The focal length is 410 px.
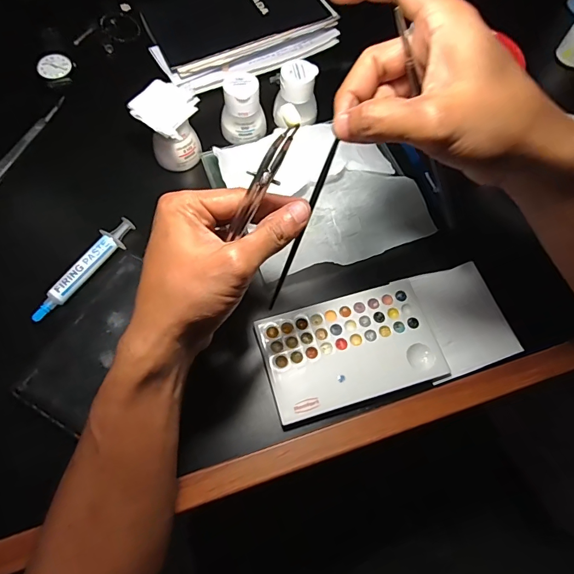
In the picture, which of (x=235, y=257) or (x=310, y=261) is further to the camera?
(x=310, y=261)

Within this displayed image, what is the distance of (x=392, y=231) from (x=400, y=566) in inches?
16.58

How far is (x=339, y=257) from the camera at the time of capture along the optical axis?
40.3 cm

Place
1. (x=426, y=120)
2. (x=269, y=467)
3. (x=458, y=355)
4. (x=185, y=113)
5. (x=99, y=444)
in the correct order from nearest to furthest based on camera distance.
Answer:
(x=426, y=120) < (x=99, y=444) < (x=269, y=467) < (x=458, y=355) < (x=185, y=113)

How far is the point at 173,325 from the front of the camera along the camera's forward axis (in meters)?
0.24

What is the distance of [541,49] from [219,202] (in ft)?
2.48

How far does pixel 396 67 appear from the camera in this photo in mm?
255

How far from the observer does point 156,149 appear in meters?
0.43

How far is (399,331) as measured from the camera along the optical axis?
36.9 cm

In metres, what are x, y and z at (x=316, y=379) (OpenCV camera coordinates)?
(0.025, 0.078, 0.349)

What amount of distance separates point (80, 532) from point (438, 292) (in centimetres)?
33.5

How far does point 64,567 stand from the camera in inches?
9.16

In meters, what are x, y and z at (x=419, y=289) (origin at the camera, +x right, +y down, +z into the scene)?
(0.126, 0.002, 0.391)

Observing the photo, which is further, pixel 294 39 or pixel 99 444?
pixel 294 39

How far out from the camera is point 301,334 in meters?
0.37

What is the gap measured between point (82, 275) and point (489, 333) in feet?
1.24

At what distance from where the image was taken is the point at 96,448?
239 mm

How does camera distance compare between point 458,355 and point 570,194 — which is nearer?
point 570,194

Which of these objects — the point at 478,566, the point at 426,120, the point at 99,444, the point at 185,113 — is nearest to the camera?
the point at 426,120

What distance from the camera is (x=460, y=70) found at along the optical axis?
21.4cm

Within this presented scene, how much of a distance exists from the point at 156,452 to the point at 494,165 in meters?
0.26

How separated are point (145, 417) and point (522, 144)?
0.844 feet

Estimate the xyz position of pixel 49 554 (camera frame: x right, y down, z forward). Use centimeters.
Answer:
(-13.7, 15.4, 23.7)
